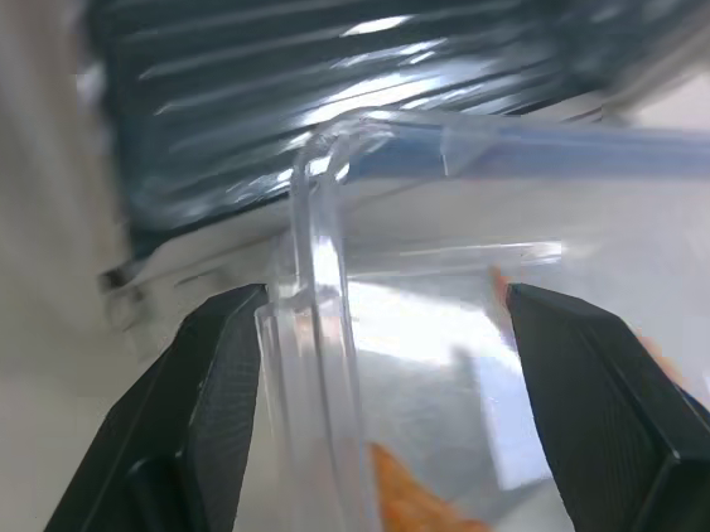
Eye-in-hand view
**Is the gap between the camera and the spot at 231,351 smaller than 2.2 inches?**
no

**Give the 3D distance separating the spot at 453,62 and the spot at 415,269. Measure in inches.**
It's about 3.3 inches.

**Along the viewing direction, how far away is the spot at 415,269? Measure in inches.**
Looks like 7.2 inches.

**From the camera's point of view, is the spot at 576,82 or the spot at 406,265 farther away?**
The farther one is the spot at 576,82.

